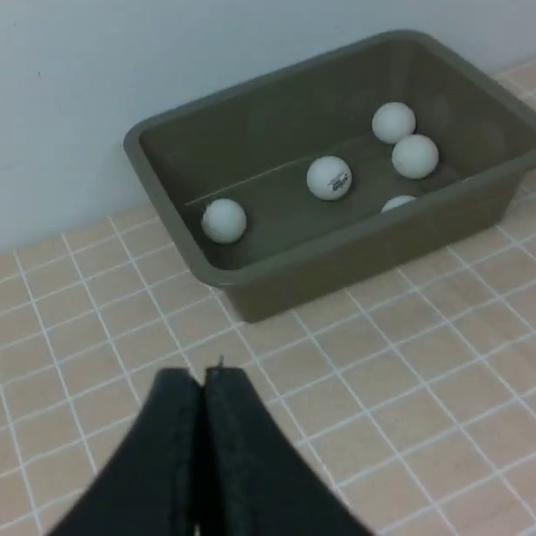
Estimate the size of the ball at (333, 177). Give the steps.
True span ≈ 3.9 cm
Edges: (306, 177), (351, 177)
Span in pixels = 351 − 306 = 45 px
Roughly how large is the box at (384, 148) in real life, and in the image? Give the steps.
True span ≈ 30.5 cm
Edges: (169, 233), (515, 97)
Span in pixels = √((515 − 169)² + (233 − 97)²) = 372 px
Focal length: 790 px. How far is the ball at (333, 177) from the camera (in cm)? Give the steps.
Depth = focal length × true span / span in pixels = 790 × 3.9 / 45 = 68.5 cm
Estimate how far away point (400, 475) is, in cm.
52.1
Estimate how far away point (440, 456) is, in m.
0.526
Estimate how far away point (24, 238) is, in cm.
75.9
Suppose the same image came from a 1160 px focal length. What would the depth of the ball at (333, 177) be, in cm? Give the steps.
Depth = focal length × true span / span in pixels = 1160 × 3.9 / 45 = 100.5 cm
